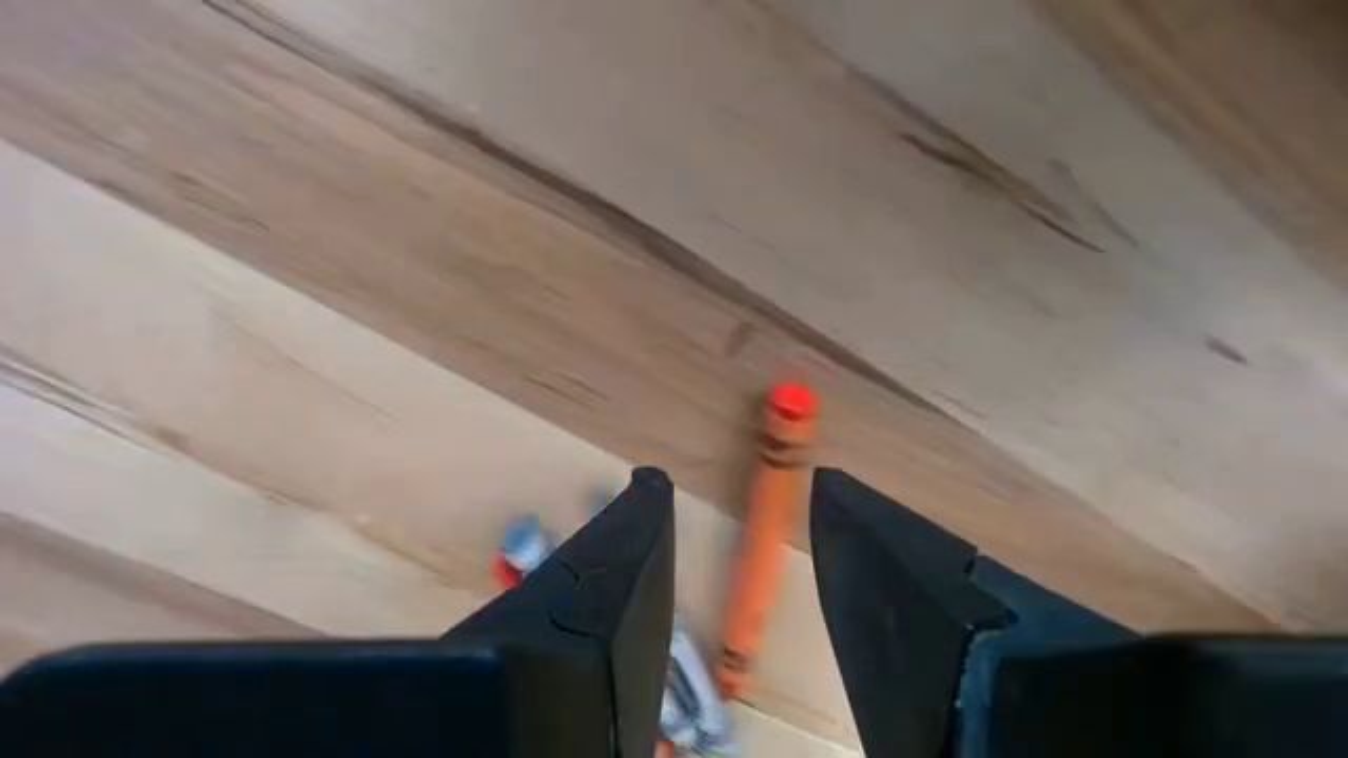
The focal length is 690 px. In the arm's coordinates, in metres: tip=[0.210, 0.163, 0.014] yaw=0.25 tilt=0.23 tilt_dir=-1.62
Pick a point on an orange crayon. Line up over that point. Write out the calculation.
Orange crayon: pixel (793, 407)
Spot straight below the gripper: (752, 411)
Error right in the picture ≈ 0.008 m
Error up in the picture ≈ 0.002 m
Picture right, in the arm's axes = (cos(yaw), sin(yaw)) = (cos(0.25), sin(0.25)) = (0.969, 0.247)
Picture up, in the arm's axes = (-sin(yaw), cos(yaw)) = (-0.247, 0.969)
Move = error right × picture right + error up × picture up = 0.008 × (0.969, 0.247) + 0.002 × (-0.247, 0.969) = (0.007, 0.004) m
Goal = tip + move = (0.210, 0.163) + (0.007, 0.004) = (0.217, 0.167) m
Distance to move = √(0.007² + 0.004²) = 0.008 m
Lined up before the move (within 0.02 m)? 0.008 < 0.02, so yes
